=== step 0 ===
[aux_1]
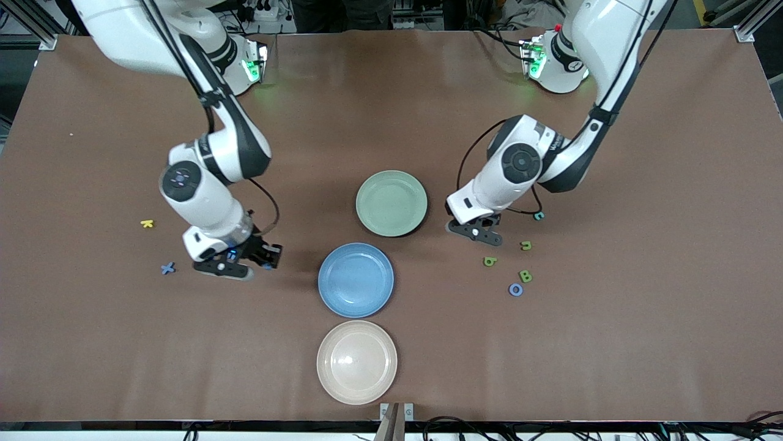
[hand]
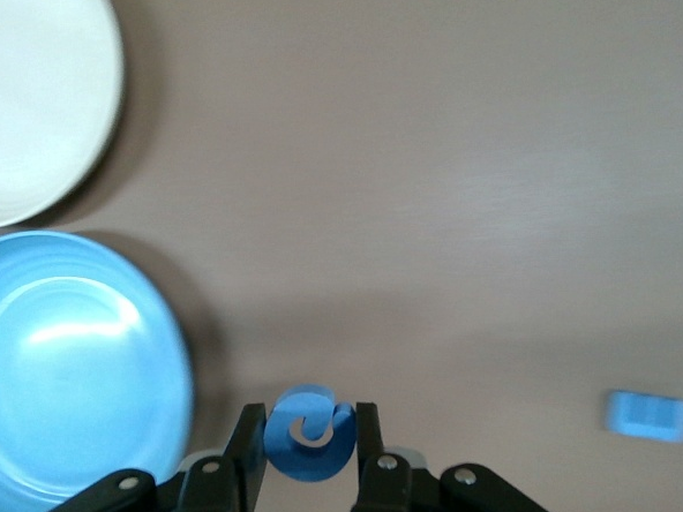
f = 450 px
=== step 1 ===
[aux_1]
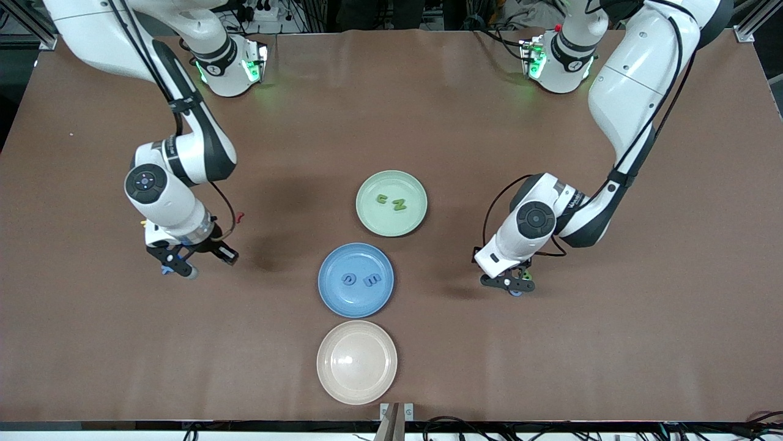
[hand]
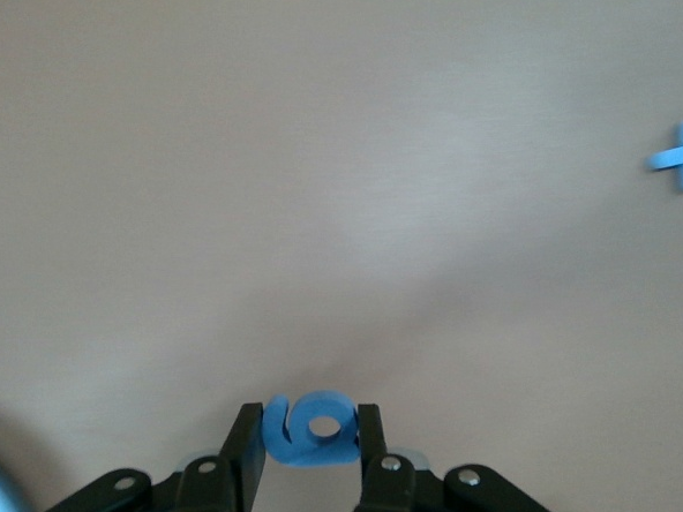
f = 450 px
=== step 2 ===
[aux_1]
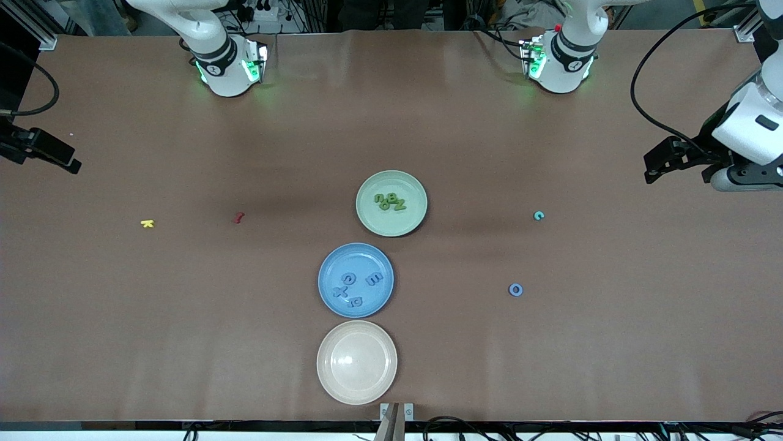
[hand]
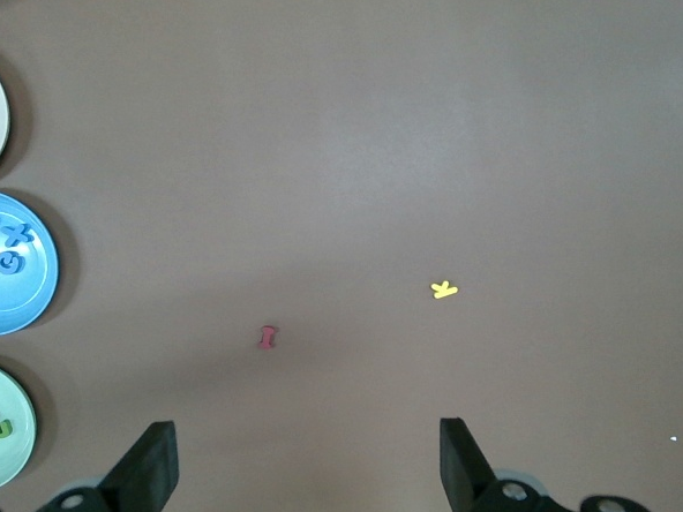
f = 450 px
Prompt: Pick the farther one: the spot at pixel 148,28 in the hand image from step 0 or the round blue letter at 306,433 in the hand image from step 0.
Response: the spot at pixel 148,28 in the hand image from step 0

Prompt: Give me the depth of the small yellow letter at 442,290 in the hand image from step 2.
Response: around 62.7 cm

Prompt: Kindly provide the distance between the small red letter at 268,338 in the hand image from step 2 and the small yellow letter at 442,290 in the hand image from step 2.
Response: around 25.4 cm

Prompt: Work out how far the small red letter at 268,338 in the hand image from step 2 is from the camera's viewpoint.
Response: around 62.7 cm

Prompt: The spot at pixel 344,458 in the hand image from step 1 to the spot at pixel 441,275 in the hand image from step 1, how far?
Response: around 12.6 cm

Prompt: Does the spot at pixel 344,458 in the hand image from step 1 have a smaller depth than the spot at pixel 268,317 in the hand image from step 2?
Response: yep

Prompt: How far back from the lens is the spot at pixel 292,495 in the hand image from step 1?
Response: around 24.7 cm

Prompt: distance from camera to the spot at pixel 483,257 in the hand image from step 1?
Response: around 24.5 cm

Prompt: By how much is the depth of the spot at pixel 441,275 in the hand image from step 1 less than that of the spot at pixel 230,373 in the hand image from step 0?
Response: 4.0 cm

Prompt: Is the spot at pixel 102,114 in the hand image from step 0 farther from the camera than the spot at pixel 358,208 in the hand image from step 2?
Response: nope

